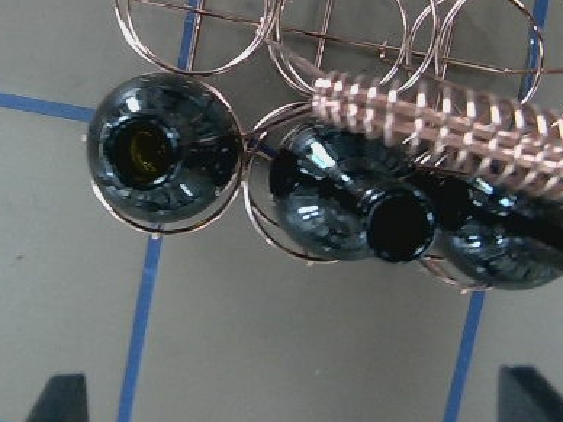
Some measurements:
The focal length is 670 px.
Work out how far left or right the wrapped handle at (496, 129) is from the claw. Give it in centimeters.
4.6 centimetres to the right
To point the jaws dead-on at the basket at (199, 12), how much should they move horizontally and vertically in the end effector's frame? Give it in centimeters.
4.0 centimetres to the left; 11.6 centimetres up
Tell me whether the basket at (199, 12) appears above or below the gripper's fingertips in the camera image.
above
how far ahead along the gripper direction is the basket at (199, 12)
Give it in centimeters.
31.7 centimetres
